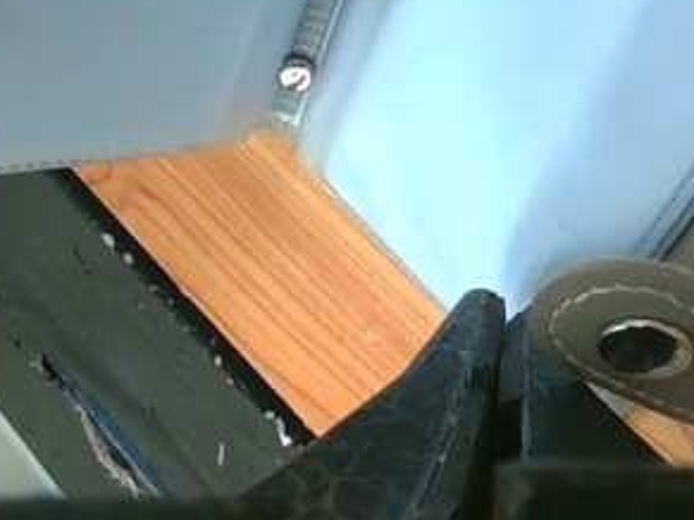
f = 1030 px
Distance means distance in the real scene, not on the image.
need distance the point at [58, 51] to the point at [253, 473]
I get 139 mm.
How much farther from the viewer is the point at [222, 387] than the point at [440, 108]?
108 mm, approximately.
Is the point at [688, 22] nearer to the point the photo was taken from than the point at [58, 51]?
yes
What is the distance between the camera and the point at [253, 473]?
It's 257 mm away.
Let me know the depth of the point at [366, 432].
Depth: 97 mm.
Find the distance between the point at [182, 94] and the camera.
160 mm.
